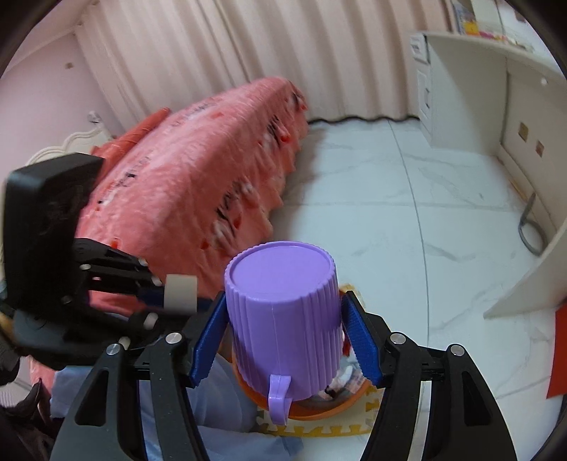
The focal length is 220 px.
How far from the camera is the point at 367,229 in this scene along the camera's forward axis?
82.2cm

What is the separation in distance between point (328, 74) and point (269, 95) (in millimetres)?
724

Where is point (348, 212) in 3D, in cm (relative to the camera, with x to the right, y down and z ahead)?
(27.9, -11.9, 90.2)

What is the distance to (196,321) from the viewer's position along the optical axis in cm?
9.5

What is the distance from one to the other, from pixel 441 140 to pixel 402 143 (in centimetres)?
26.4

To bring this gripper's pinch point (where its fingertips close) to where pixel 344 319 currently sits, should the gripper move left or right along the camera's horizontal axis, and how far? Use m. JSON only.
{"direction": "right", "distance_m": 0.033}

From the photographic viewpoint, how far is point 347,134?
133.2 cm

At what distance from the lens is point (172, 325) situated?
0.129 m

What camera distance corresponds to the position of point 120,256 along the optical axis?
6.18 inches

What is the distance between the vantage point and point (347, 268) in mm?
746

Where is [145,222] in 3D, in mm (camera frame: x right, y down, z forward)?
(-280, -36, 386)

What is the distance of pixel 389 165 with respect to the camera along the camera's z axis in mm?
1019

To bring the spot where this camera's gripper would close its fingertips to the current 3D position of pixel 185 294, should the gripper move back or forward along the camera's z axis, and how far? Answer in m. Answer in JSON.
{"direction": "forward", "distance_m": 0.027}

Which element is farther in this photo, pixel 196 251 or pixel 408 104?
pixel 408 104

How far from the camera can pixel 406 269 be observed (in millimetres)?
669

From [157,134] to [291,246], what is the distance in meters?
1.303

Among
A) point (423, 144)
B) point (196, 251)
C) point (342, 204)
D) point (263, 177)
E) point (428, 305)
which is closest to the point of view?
point (196, 251)

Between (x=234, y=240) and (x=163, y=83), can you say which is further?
(x=163, y=83)

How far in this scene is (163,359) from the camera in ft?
0.218

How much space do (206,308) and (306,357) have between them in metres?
0.101

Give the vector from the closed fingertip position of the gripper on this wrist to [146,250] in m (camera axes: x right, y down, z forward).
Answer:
(-0.269, -0.018, 0.242)

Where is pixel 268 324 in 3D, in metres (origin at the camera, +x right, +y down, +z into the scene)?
(-0.006, 0.038, 0.093)

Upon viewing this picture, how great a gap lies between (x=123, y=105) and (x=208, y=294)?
244.3 cm

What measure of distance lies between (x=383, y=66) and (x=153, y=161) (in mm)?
1480

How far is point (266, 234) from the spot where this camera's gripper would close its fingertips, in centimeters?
71.5

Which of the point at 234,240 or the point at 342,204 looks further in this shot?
the point at 342,204

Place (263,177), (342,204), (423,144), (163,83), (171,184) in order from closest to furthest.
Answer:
1. (171,184)
2. (263,177)
3. (342,204)
4. (423,144)
5. (163,83)
